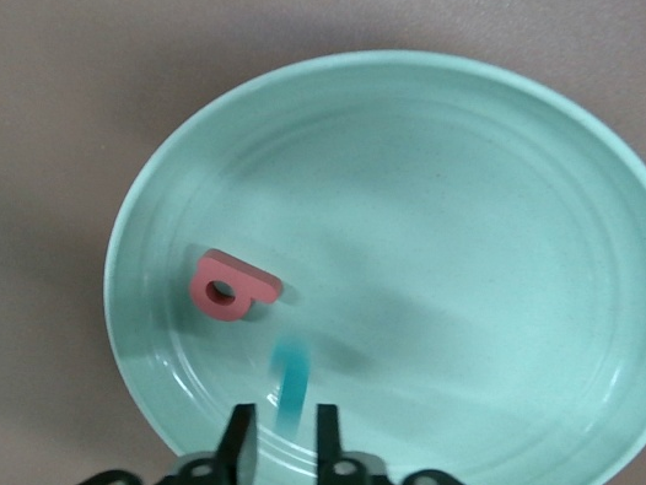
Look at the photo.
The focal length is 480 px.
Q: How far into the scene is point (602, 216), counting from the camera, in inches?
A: Somewhere near 5.9 in.
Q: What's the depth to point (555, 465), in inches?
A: It's 7.3 in away.
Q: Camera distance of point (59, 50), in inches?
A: Estimated at 6.4 in.
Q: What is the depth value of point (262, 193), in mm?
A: Its depth is about 168 mm.
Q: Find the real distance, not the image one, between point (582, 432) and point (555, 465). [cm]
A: Somewhere around 1.8 cm.
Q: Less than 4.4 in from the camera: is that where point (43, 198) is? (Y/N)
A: N.
